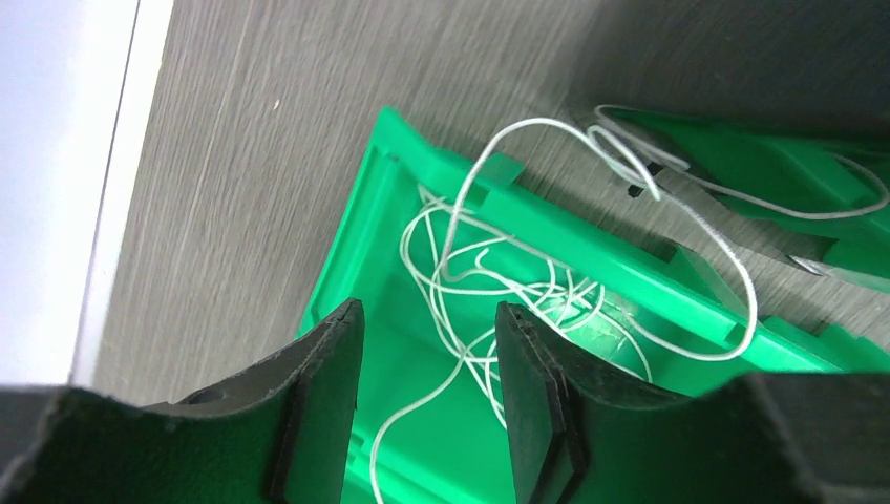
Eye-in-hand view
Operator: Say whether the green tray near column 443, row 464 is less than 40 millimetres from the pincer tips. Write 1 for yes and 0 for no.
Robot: 0
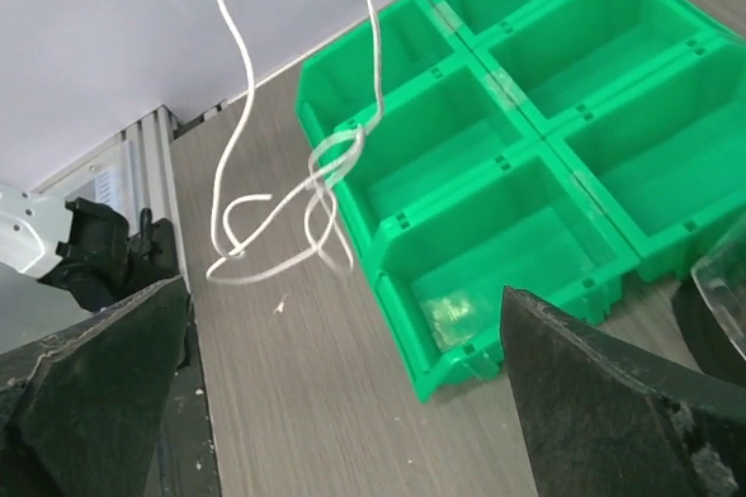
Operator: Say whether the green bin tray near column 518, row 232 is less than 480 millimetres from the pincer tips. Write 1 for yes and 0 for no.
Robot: 1
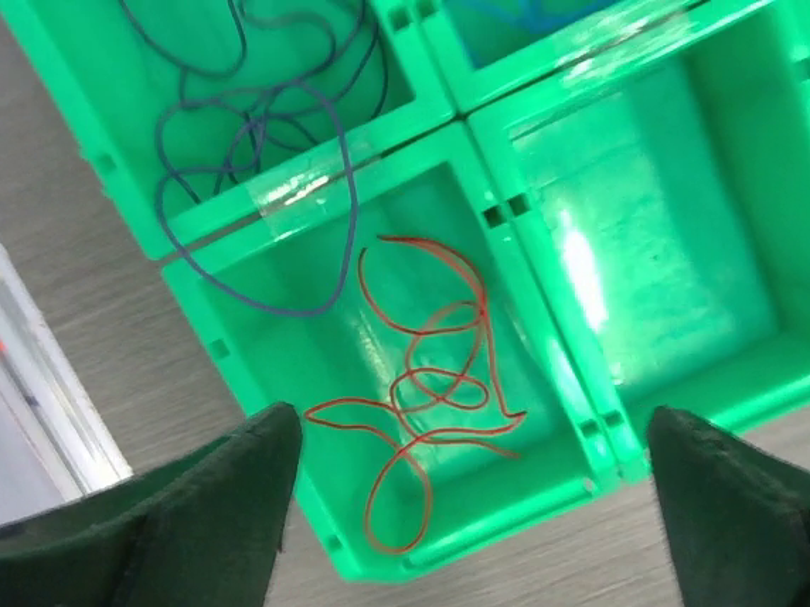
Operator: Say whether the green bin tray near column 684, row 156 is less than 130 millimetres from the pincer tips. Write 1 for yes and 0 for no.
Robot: 0
